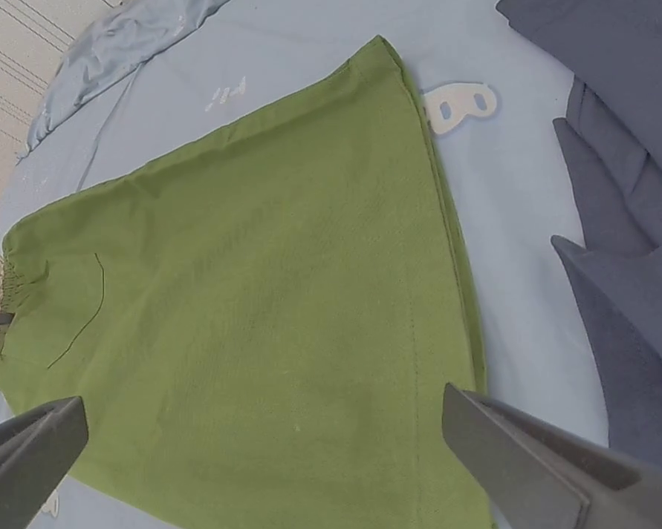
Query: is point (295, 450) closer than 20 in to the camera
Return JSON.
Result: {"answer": true}
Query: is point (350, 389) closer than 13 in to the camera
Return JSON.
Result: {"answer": true}
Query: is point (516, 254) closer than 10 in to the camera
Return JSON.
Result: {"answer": true}
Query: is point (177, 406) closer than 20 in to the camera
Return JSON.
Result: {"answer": true}
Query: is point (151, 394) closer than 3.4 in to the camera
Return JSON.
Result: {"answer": false}
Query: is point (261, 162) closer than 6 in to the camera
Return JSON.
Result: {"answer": false}
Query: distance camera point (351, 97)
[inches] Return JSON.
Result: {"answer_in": 9.1}
